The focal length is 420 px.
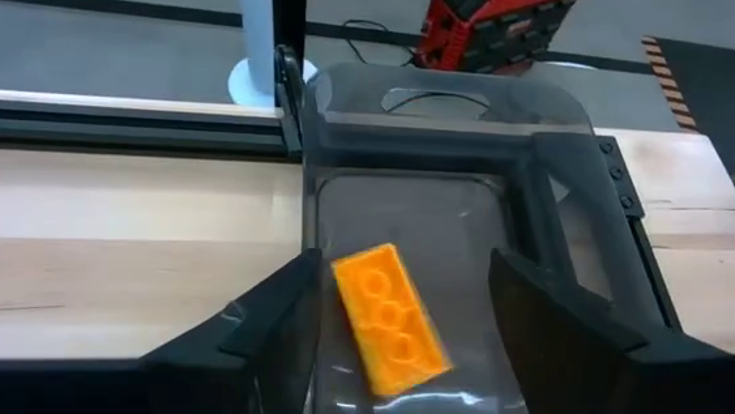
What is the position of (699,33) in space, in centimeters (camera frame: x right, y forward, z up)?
(147.7, 182.4, 77.3)

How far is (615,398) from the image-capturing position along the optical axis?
6.1 centimetres

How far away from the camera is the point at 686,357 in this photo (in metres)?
0.057

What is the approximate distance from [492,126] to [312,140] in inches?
4.58

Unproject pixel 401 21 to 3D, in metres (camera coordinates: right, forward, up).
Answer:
(0.128, 1.580, 0.698)

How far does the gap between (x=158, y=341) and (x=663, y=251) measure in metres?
0.306

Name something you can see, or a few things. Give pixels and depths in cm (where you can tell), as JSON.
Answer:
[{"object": "smaller clear container", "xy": [457, 227]}, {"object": "orange block", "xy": [389, 318], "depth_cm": 19.1}]

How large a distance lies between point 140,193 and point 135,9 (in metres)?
1.510

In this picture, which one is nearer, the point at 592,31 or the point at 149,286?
the point at 149,286

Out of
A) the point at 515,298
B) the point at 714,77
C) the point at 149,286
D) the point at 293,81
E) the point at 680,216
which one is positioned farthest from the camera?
the point at 714,77

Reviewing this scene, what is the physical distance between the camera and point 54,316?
0.674 feet

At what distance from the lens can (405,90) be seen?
0.209 meters

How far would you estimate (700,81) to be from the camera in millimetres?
1661

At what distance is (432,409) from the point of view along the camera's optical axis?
0.205 m

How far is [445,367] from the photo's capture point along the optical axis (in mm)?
185

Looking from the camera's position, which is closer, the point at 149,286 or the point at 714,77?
the point at 149,286

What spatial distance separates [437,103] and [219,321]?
0.572 ft

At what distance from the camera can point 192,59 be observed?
1.362 meters
